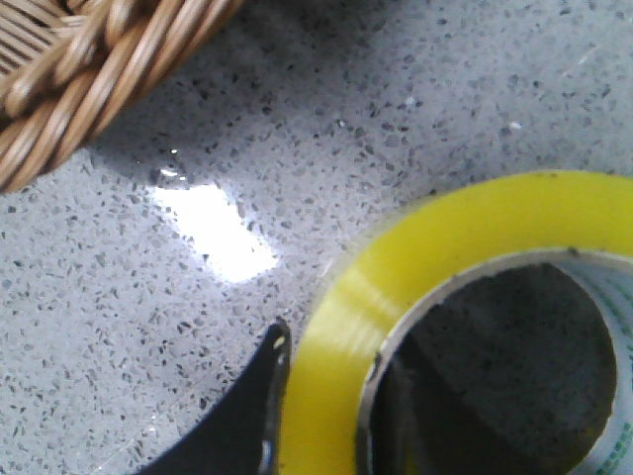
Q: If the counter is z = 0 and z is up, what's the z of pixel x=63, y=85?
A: 67 millimetres
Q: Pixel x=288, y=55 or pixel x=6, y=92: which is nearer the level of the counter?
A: pixel x=288, y=55
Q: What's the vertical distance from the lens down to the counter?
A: 144 millimetres
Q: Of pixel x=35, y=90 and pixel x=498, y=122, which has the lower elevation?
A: pixel x=498, y=122
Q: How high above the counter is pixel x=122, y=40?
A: 68 millimetres
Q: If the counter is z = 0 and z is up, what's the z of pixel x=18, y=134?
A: 68 millimetres
